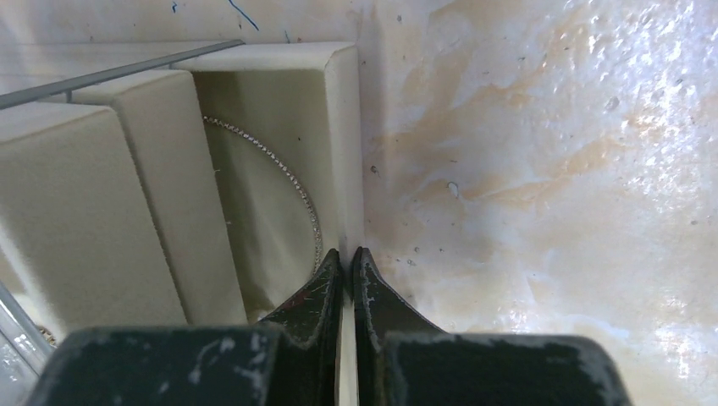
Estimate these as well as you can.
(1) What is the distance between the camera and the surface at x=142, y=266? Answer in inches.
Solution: 4.5
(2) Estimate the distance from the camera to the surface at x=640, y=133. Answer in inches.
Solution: 4.0
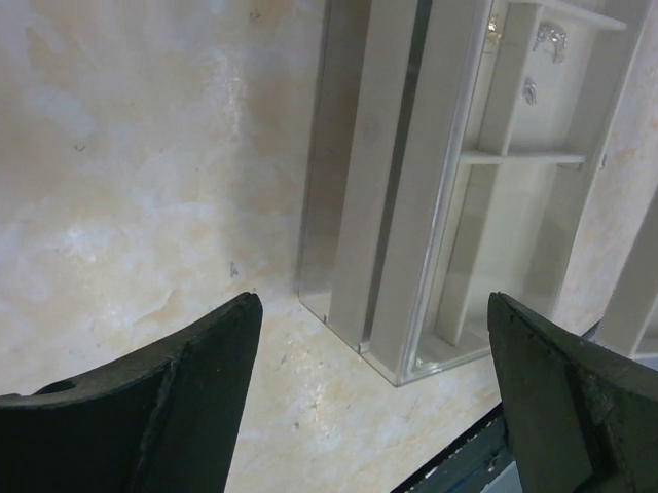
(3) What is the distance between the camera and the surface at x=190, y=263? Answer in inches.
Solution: 9.7
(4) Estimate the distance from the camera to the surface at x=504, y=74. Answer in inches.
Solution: 7.8
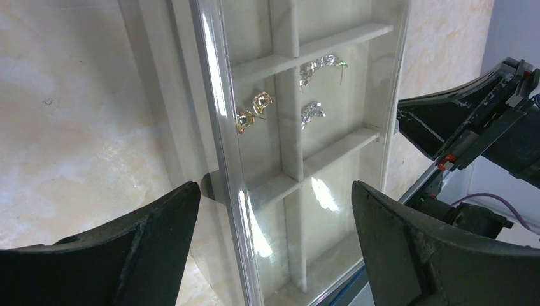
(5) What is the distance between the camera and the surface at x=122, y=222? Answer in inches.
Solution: 3.6
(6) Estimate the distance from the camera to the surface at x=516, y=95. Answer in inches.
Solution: 8.5
